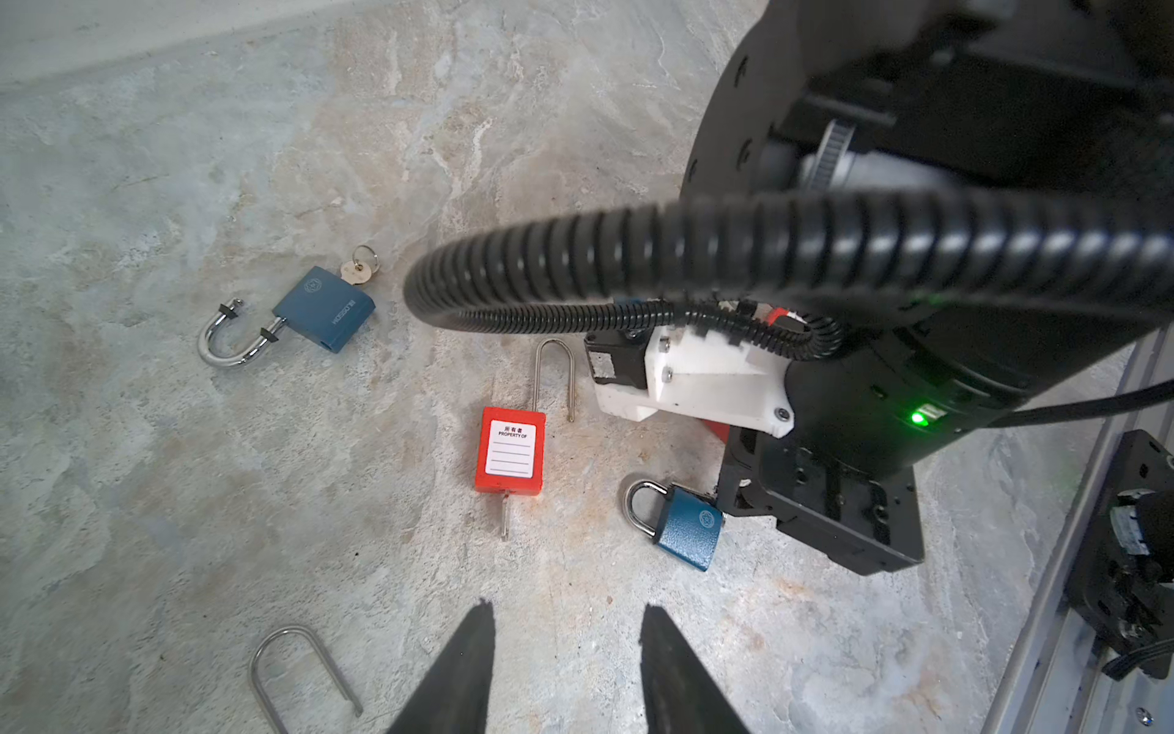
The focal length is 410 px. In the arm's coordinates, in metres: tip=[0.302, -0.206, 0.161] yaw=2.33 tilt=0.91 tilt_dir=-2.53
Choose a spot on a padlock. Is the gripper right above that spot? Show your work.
Padlock: pixel (686, 531)
Going straight down, the gripper lands at: (510, 606)
Gap right in the image ≈ 0.104 m
Gap up in the image ≈ 0.037 m
Image right, in the arm's axes = (cos(yaw), sin(yaw)) = (cos(2.33), sin(2.33)) = (-0.688, 0.725)
Image up, in the arm's axes = (-sin(yaw), cos(yaw)) = (-0.725, -0.688)
Move = gap right × image right + gap up × image up = 0.104 × (-0.688, 0.725) + 0.037 × (-0.725, -0.688) = (-0.098, 0.050) m
Target = tip + move = (0.302, -0.206) + (-0.098, 0.050) = (0.204, -0.156) m
Length of the move = √((-0.098)² + 0.050²) = 0.110 m
Lined up (within 0.02 m)? 0.110 ≥ 0.02, so no
